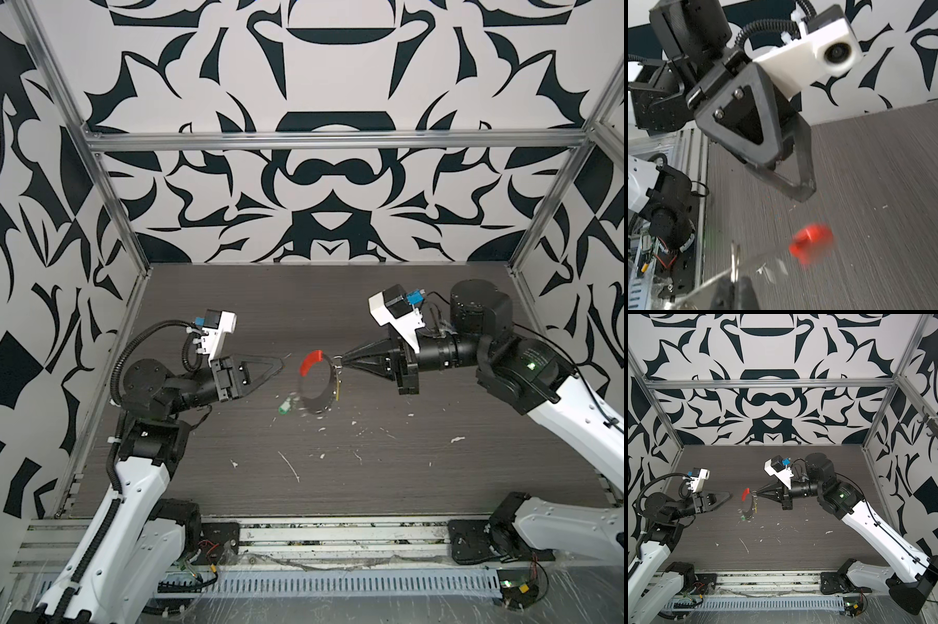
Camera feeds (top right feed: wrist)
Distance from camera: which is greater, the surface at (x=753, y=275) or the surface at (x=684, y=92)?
The surface at (x=753, y=275)
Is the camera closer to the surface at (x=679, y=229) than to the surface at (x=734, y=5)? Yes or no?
Yes
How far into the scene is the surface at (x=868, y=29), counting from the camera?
Approx. 69.8 centimeters
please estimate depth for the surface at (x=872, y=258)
Approx. 52.5 centimeters
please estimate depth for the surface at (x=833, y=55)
Approx. 24.3 centimeters
